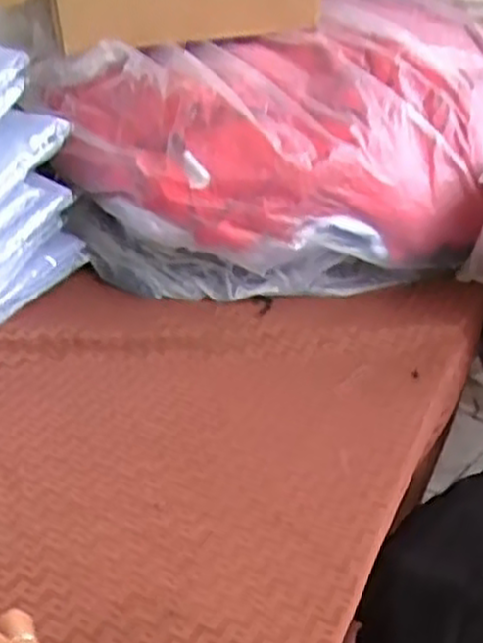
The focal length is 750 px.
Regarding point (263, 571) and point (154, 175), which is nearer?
point (263, 571)

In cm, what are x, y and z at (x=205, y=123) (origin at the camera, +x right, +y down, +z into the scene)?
(-3.3, -18.2, 71.5)

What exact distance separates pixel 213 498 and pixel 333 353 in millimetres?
231

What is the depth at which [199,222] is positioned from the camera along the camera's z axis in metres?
0.728

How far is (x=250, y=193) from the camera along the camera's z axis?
2.343 feet

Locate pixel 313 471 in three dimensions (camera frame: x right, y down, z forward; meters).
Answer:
(0.062, 0.130, 0.639)

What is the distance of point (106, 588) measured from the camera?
0.534m

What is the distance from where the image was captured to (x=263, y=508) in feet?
1.981

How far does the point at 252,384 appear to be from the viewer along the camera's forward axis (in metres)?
0.729

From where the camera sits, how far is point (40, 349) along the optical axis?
75.3 centimetres

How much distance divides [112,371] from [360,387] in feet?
0.809

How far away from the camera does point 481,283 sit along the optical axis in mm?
851

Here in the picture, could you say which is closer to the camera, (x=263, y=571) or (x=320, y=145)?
(x=263, y=571)

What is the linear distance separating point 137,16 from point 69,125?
0.129 m

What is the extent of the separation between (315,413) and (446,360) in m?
0.174

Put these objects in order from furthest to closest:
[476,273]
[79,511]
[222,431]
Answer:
1. [476,273]
2. [222,431]
3. [79,511]

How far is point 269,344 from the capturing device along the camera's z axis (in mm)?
773

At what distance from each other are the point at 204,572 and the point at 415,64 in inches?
21.75

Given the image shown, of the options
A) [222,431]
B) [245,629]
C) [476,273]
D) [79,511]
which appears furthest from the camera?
[476,273]

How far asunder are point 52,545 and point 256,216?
13.74 inches

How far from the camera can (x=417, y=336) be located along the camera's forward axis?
795 millimetres

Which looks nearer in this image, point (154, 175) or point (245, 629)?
point (245, 629)

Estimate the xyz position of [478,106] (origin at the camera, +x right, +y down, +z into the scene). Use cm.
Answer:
(25.7, -23.3, 82.0)
